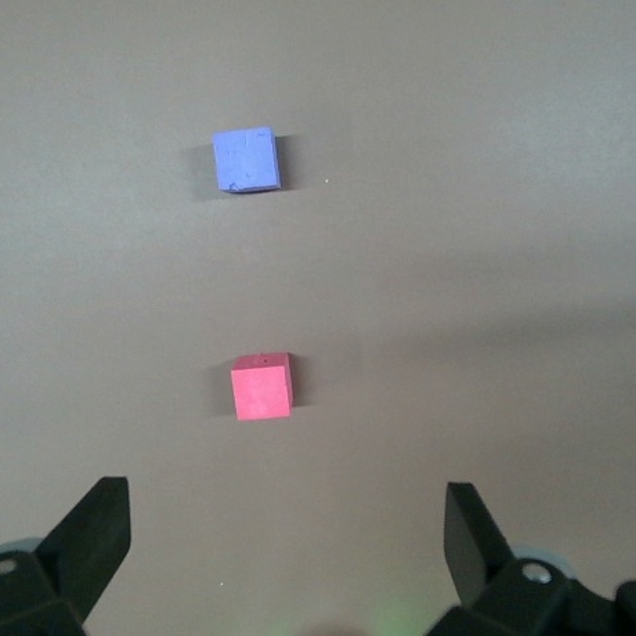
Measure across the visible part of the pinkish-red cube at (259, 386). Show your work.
True size ~ 6.6 cm
Endpoints: (233, 389), (292, 384)
Apparent size = sqrt((292 - 233)**2 + (389 - 384)**2) = 59 px
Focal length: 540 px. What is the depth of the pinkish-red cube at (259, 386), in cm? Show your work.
Distance from the camera = focal length * true size / apparent size = 540 * 6.6 / 59 = 60.4 cm
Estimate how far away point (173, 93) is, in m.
0.595
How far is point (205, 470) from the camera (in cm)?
67.0
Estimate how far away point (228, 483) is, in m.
0.673
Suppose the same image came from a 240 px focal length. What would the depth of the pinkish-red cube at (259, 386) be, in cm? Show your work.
Distance from the camera = focal length * true size / apparent size = 240 * 6.6 / 59 = 26.8 cm
